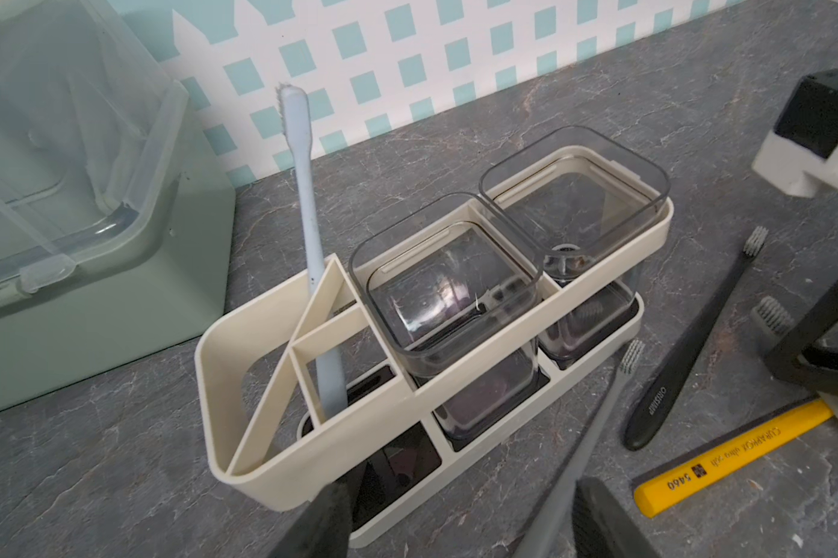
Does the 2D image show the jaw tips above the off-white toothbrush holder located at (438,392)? No.
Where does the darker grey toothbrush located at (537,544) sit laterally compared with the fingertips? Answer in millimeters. Measured left/right from the fingertips, the darker grey toothbrush located at (537,544) sits 40 millimetres to the right.
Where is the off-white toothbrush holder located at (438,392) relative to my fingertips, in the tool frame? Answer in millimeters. The TCP reaches the off-white toothbrush holder located at (438,392) after a tool-frame translation of 8 millimetres to the left, 26 millimetres down and 65 millimetres forward.
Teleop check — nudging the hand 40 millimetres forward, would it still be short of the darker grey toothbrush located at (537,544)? yes
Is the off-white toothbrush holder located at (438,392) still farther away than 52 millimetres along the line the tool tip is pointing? yes
